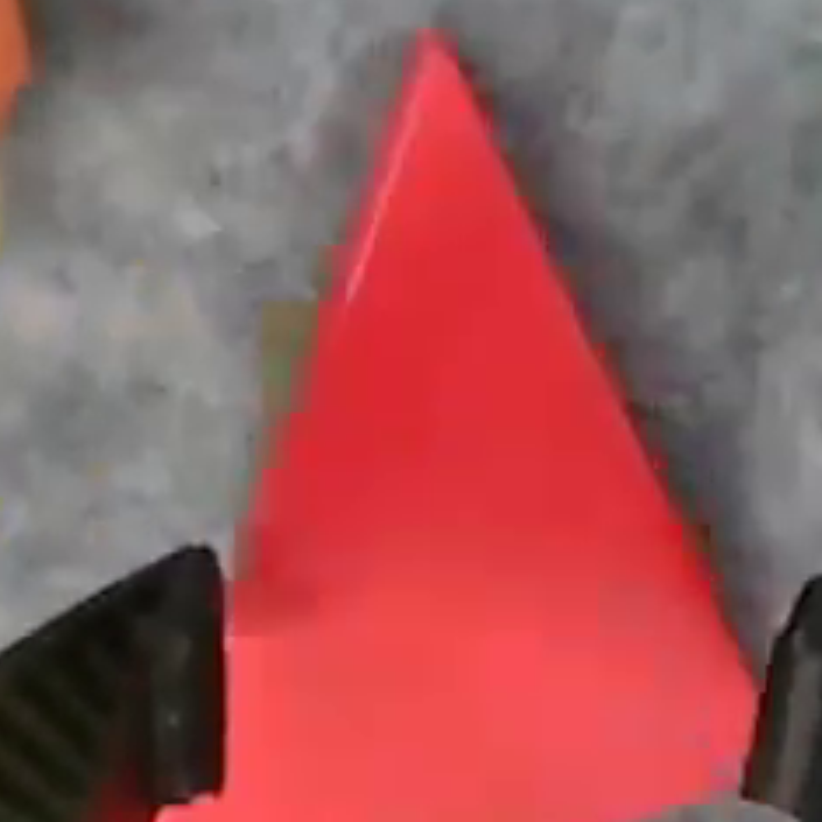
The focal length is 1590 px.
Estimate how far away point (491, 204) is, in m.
0.113
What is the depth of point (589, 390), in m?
0.119
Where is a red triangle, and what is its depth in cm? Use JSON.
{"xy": [484, 669], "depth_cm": 13.0}
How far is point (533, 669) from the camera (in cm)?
13.0
